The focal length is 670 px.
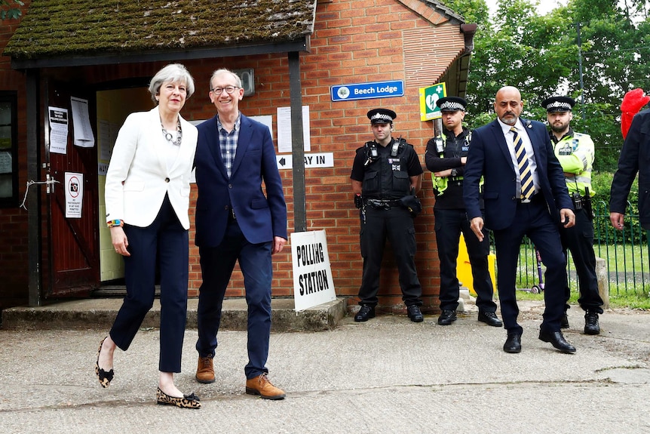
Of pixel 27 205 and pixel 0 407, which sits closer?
pixel 0 407

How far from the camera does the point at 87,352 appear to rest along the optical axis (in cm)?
612

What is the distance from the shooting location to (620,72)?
37656 millimetres

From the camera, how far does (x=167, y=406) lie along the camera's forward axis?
4.12 m

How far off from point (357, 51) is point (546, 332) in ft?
13.3

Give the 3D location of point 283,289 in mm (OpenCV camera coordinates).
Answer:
(-503, 886, 8188)

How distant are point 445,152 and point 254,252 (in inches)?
135

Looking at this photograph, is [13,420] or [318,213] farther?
[318,213]

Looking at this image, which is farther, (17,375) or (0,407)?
(17,375)

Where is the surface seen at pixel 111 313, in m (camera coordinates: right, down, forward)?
(-2.35, 1.06, 7.36)

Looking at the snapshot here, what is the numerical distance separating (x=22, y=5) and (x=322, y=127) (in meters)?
4.32

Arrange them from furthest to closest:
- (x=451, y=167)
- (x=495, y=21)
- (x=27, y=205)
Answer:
(x=495, y=21)
(x=27, y=205)
(x=451, y=167)

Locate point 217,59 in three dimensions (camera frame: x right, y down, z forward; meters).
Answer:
(-1.34, -1.97, 8.34)

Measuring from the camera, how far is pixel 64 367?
18.0 feet

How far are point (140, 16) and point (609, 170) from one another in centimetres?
3373

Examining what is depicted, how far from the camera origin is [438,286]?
25.9ft

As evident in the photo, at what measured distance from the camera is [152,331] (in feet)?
23.4

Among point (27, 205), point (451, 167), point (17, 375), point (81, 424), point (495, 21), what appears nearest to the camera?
point (81, 424)

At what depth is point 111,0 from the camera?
315 inches

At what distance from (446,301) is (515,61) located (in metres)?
26.5

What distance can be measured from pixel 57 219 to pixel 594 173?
33.2 metres

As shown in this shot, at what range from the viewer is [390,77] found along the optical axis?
7938 mm

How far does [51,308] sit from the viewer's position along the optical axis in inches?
301
